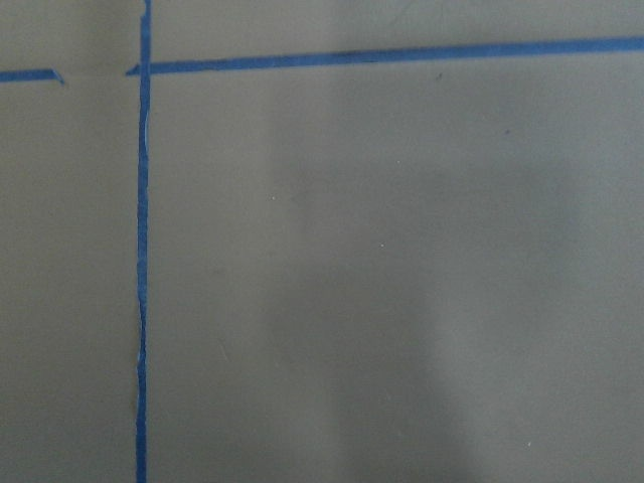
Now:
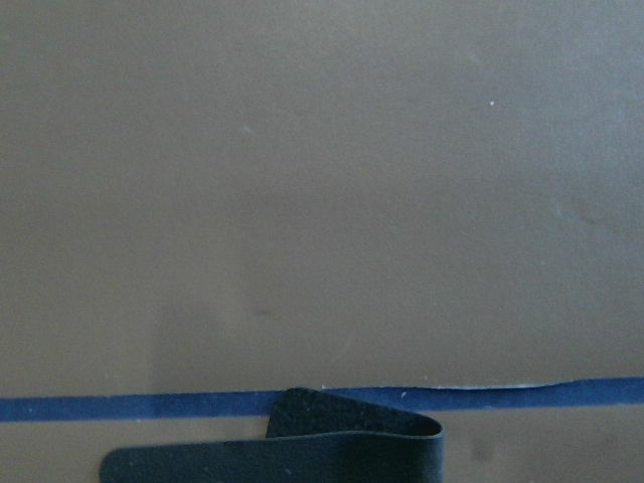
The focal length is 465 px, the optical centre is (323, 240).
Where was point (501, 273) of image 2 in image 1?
out of view
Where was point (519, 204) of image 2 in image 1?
out of view
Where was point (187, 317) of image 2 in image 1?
out of view
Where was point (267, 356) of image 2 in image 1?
out of view
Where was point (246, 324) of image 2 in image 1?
out of view
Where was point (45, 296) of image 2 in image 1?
out of view
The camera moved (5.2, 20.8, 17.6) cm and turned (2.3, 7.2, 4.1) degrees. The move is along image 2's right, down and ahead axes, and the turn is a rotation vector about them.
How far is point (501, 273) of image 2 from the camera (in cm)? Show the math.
In image 1: out of view, so can't triangulate
Estimated depth ≈ 17.8 cm
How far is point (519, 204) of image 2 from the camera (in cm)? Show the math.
In image 1: out of view, so can't triangulate
Estimated depth ≈ 17.8 cm
